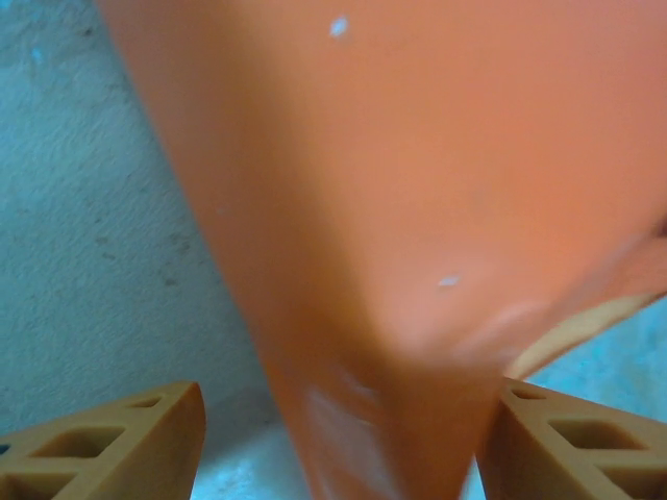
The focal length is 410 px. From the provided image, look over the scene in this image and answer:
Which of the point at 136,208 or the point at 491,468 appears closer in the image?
the point at 491,468

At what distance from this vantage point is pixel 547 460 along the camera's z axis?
0.061 m

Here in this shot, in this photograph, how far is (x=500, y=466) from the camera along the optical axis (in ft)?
0.255

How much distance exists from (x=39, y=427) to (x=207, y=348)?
1.69 inches

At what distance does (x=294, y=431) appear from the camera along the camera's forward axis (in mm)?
113

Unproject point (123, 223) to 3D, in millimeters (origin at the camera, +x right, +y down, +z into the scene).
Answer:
(-52, -6, 102)

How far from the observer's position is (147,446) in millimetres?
68

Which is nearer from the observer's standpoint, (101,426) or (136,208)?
(101,426)

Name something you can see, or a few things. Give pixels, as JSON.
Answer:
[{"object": "paper", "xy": [397, 208]}]

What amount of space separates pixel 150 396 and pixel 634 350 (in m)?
0.227

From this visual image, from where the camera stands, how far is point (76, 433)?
0.234 feet

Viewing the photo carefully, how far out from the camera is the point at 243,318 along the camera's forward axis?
0.112m

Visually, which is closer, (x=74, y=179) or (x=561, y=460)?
(x=561, y=460)

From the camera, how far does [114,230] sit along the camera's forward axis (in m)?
0.101

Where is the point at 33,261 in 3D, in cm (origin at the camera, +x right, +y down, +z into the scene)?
(-6.8, 0.3, 9.3)

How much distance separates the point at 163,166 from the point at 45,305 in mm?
44

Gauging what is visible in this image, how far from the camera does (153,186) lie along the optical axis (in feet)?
0.346
